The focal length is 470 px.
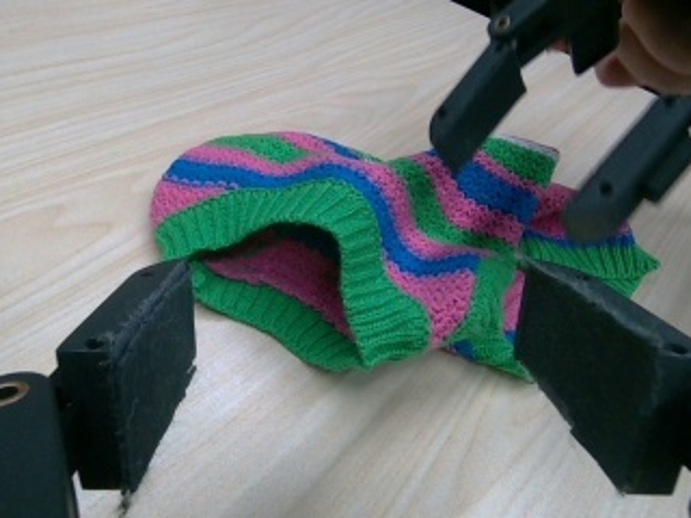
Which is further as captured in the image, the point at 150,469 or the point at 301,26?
the point at 301,26

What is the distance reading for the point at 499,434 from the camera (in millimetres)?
169

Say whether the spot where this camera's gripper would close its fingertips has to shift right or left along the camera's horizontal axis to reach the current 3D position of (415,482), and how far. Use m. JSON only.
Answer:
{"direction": "right", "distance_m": 0.020}

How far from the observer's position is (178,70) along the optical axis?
288 mm

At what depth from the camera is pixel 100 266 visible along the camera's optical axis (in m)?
0.18

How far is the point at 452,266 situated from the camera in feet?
0.60

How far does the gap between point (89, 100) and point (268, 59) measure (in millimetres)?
127

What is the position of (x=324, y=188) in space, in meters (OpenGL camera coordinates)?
(-0.008, 0.025, -0.165)

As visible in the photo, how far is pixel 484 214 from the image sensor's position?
202 mm

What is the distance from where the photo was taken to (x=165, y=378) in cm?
7.9

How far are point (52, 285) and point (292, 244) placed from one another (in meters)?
0.09

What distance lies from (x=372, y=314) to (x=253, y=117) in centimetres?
16.4

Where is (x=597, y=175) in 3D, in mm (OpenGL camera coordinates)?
(68, 23, -132)

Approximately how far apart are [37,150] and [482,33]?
39.2 centimetres

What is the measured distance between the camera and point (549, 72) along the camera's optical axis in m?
0.41

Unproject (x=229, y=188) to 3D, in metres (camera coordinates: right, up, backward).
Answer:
(-0.046, 0.028, -0.185)

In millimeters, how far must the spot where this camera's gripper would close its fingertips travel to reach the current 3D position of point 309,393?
65

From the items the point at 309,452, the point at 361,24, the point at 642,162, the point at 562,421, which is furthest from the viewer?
the point at 361,24

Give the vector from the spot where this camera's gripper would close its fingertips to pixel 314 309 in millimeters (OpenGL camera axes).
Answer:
(-14, -12, -63)

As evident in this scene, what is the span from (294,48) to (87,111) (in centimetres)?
16.2

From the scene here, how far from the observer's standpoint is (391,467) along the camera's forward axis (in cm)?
15.2

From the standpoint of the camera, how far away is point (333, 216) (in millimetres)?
158

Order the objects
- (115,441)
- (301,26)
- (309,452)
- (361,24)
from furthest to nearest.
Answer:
(361,24) > (301,26) > (309,452) > (115,441)

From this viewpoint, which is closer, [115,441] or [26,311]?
[115,441]

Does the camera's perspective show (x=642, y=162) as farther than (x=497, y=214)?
No

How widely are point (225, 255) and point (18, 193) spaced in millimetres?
98

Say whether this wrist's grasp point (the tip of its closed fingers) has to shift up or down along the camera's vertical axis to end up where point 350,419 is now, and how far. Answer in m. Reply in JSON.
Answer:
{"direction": "down", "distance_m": 0.047}
